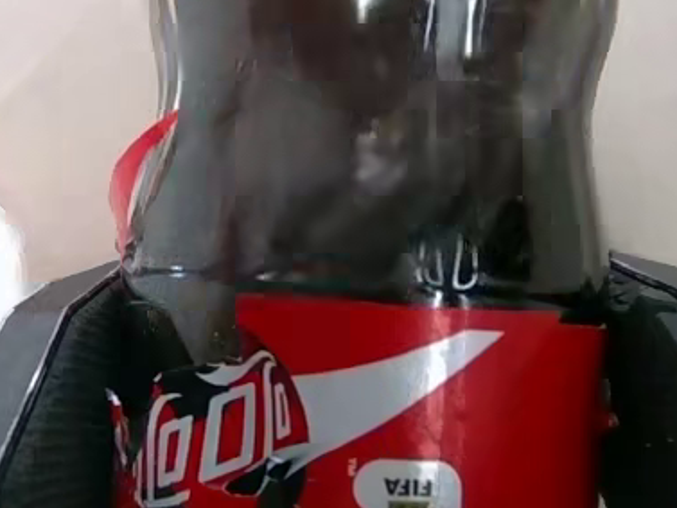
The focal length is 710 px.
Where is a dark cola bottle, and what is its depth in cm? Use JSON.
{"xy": [367, 259], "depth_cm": 7.0}
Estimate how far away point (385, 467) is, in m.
0.066
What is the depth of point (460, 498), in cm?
6.7
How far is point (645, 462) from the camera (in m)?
0.075
